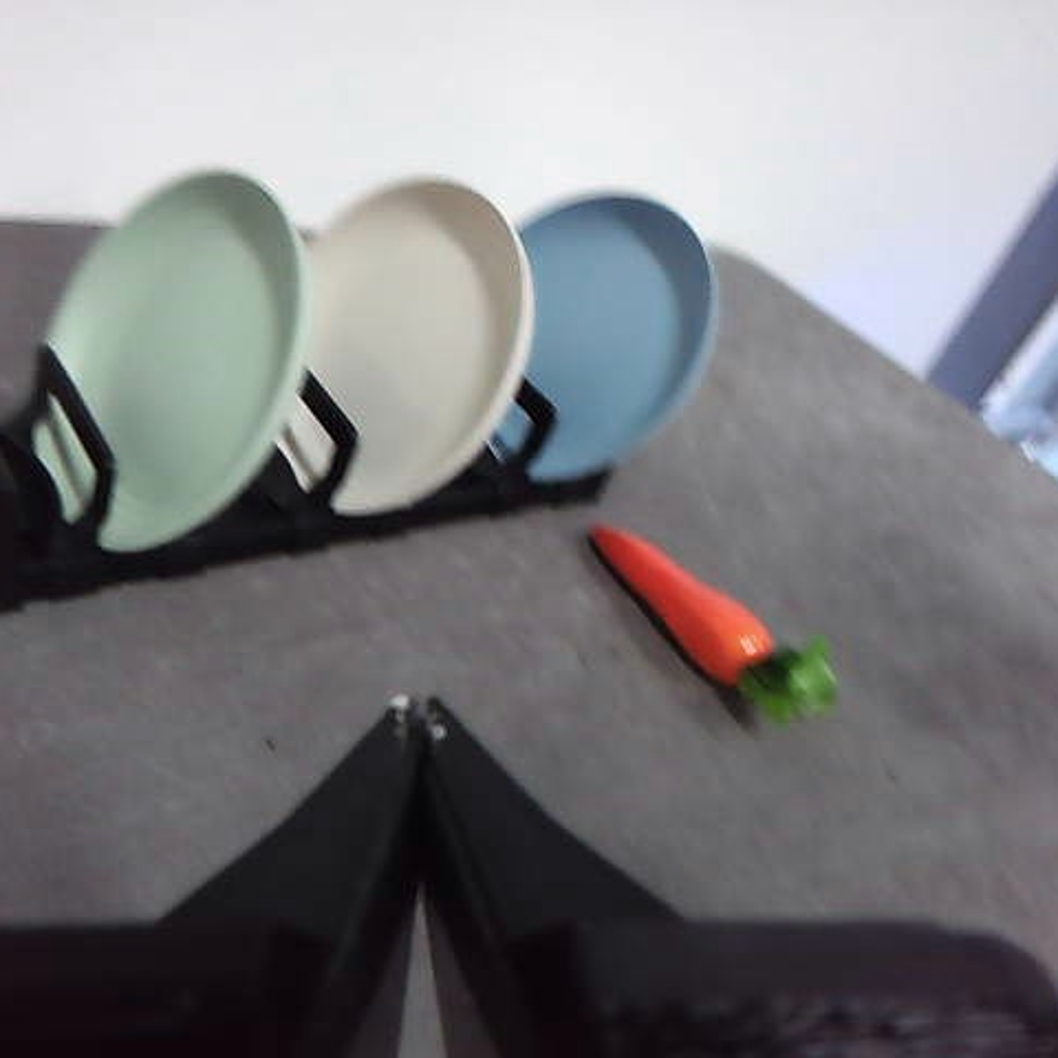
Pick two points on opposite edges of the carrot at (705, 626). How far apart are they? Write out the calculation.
True size ≈ 14.0 cm
Opposite edges: (618, 576), (834, 700)
Size in the image = √((834 - 618)² + (700 - 576)²) = 249 px
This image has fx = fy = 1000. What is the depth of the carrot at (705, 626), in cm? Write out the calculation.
Depth = focal length · true size / size in the image = 1000 · 14.0 / 249 = 56.2 cm
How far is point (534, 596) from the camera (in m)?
0.59
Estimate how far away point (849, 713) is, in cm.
58.7
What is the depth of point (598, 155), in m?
1.02
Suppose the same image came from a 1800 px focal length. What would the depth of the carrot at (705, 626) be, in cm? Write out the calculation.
Depth = focal length · true size / size in the image = 1800 · 14.0 / 249 = 101.2 cm
